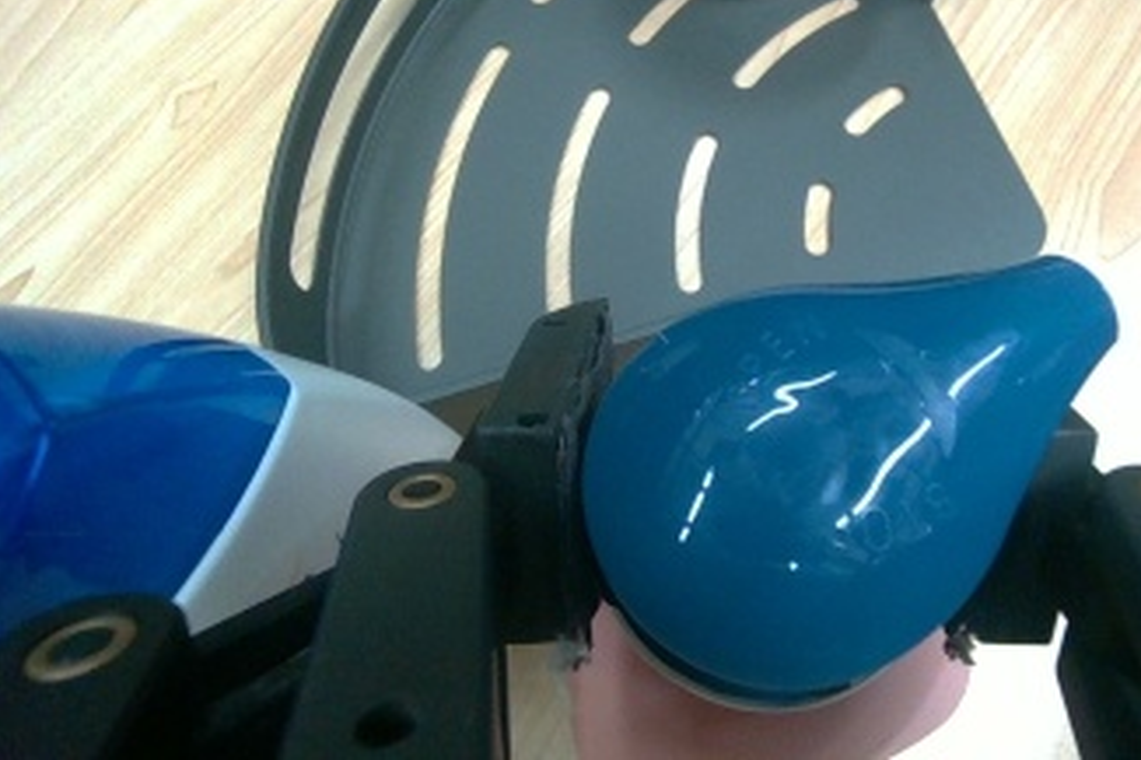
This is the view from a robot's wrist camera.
To grasp the glossy blue teardrop cap near <827, 418>, the gripper must open about 4.7cm.
Comparing the dark quarter-round rack with the glossy blue teardrop cap near <827, 418>, the object at greater depth is the dark quarter-round rack.
